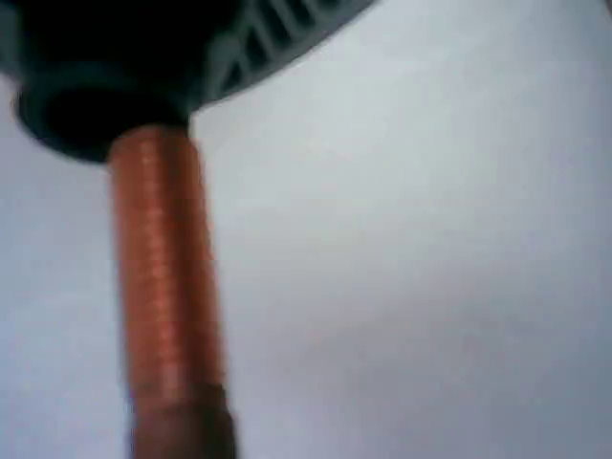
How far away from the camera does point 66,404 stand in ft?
0.66

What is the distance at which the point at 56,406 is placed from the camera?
0.663ft

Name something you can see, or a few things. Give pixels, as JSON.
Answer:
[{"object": "black sleeve", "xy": [91, 96]}, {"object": "threaded shaft", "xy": [164, 277]}]

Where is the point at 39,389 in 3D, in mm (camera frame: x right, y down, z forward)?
(-132, 76, 206)

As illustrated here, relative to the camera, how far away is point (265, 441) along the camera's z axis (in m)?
0.20

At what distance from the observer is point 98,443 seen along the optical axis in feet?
0.63

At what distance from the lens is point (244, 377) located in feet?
0.71

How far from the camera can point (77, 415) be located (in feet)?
0.66

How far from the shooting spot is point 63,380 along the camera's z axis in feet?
0.69

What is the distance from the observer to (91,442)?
0.633 ft
